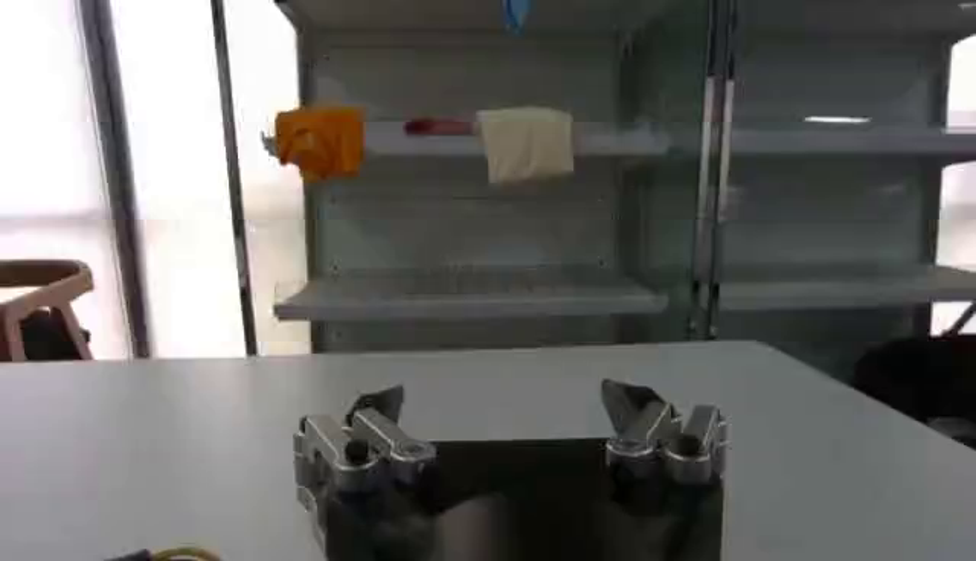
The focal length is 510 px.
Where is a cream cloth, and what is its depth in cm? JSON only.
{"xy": [526, 133], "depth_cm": 110.4}
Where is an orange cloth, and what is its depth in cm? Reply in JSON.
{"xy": [316, 133], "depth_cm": 106.4}
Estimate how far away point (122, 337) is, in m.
1.770
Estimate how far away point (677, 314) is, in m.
1.182
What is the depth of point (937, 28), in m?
1.406
